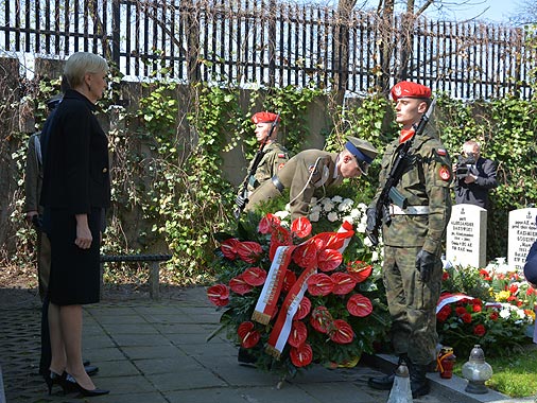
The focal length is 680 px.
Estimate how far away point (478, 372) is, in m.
4.35
